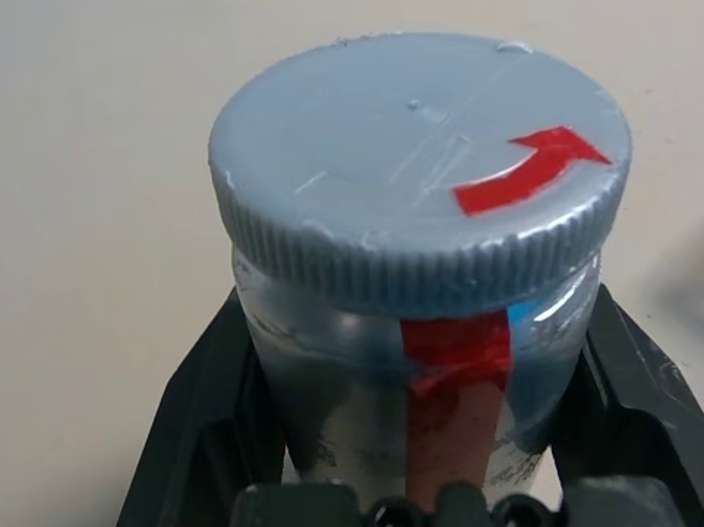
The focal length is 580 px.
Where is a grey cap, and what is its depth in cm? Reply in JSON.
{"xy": [414, 176], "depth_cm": 6.3}
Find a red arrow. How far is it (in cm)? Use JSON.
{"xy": [558, 147], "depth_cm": 6.6}
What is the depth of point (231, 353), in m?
0.09
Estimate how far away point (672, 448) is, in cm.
6.9
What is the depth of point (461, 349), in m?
0.07
